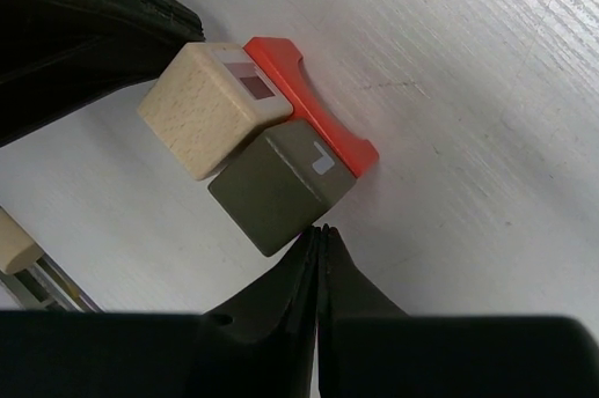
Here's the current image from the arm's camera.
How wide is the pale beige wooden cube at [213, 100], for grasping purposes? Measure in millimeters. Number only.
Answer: 37
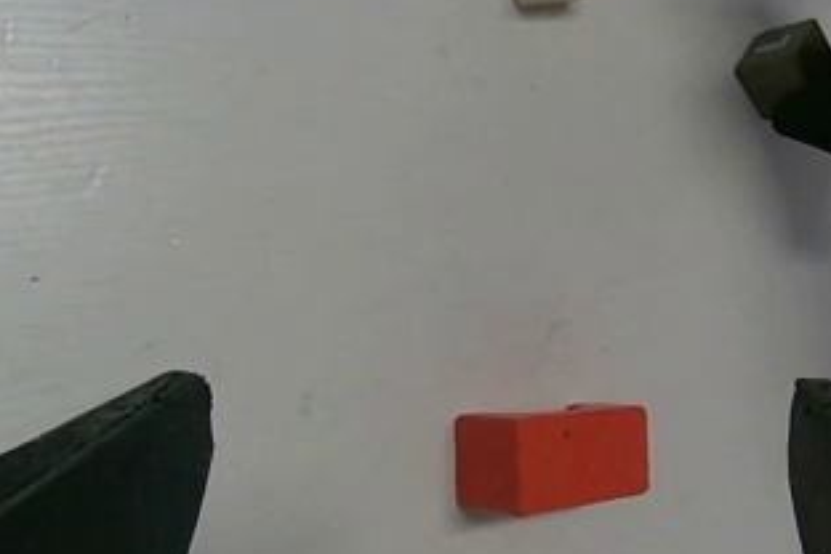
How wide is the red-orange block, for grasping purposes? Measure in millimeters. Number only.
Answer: 30
